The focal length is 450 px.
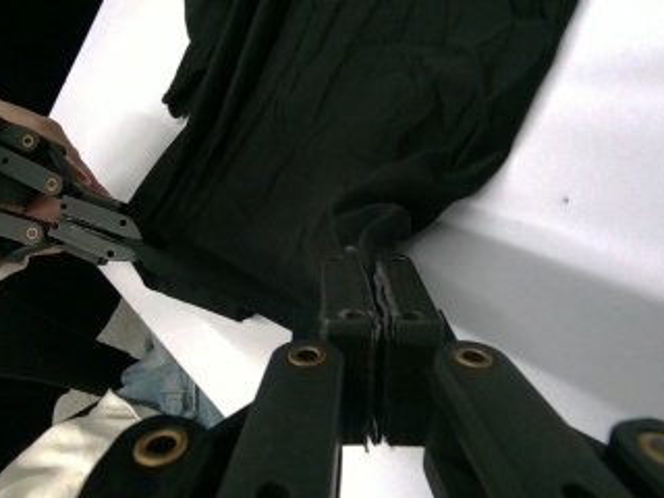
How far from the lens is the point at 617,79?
122mm

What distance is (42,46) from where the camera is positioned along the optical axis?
570mm

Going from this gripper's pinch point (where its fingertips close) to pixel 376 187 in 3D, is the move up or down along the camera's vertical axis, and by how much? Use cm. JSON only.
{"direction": "up", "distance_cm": 2.6}

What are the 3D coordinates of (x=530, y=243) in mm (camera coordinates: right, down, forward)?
(54, -1, 124)

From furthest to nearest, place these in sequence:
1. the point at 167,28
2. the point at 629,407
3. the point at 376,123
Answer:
1. the point at 167,28
2. the point at 376,123
3. the point at 629,407

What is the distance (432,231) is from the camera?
137mm

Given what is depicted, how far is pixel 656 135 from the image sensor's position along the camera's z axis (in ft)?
0.37

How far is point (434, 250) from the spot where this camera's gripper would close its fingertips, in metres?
0.04

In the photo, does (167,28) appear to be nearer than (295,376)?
No

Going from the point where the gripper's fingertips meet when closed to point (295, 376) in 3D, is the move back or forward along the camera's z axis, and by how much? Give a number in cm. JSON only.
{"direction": "back", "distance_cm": 4.9}

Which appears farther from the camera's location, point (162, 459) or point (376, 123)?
point (376, 123)

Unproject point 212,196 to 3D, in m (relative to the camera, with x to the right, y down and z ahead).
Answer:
(-0.062, -0.027, 0.231)

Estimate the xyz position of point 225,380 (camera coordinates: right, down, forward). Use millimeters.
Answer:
(-46, 56, 191)

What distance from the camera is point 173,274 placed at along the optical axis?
183mm

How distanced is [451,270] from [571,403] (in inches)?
1.85

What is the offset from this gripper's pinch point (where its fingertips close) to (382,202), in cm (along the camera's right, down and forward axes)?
(1.1, -2.2, 3.4)

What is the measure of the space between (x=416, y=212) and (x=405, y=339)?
73mm

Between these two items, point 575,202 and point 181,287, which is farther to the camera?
point 181,287

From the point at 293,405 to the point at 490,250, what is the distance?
0.297 ft

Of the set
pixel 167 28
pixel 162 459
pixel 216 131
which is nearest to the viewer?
pixel 162 459

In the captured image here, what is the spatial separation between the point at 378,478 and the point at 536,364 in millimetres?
55

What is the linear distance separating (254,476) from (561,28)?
148 mm

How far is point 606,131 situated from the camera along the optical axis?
120 mm

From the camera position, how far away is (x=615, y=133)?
11.8 cm

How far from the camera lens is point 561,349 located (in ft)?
0.37

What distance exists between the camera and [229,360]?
193 millimetres

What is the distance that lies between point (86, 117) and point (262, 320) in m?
0.37
